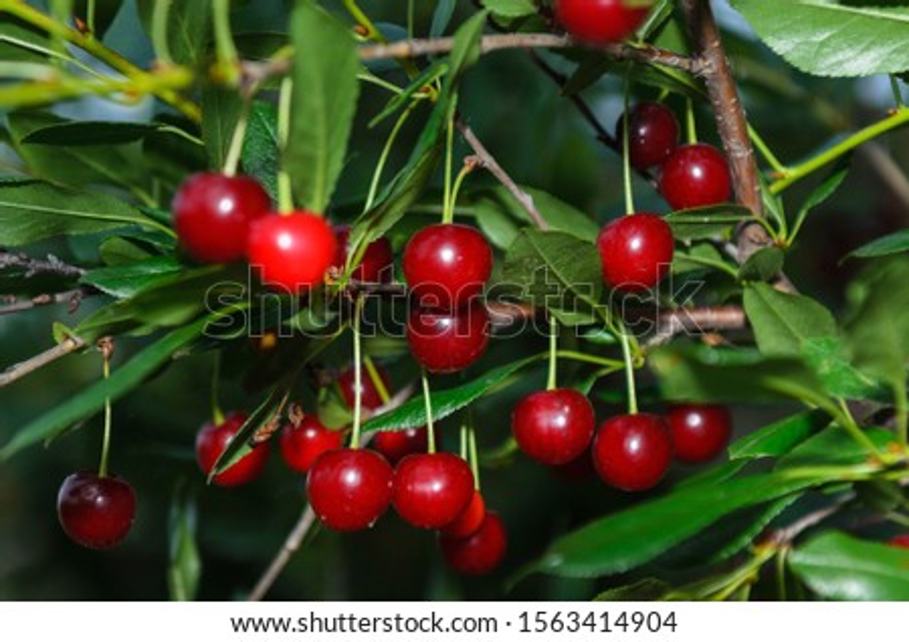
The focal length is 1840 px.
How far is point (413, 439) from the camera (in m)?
0.515
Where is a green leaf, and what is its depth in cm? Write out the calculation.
Location: (659, 525)
Edges: (532, 568), (821, 479)
Size in pixels = √((821 − 532)² + (568 − 479)²) = 302 px
Actual size ≈ 5.9 cm
Depth = focal length × actual size ÷ size in pixels = 1840 × 5.9 ÷ 302 = 35.9 cm
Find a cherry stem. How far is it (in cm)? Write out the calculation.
Location: (358, 374)
Edges: (356, 447), (358, 295)
Size in pixels = √((358 − 356)² + (447 − 295)²) = 152 px
Actual size ≈ 3.6 cm
Depth = focal length × actual size ÷ size in pixels = 1840 × 3.6 ÷ 152 = 43.6 cm
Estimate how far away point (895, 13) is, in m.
0.428
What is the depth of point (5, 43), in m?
0.461
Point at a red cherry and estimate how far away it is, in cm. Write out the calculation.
Location: (217, 215)
Edges: (184, 247), (253, 180)
Size in pixels = √((253 − 184)² + (247 − 180)²) = 96 px
Actual size ≈ 1.8 cm
Depth = focal length × actual size ÷ size in pixels = 1840 × 1.8 ÷ 96 = 34.5 cm
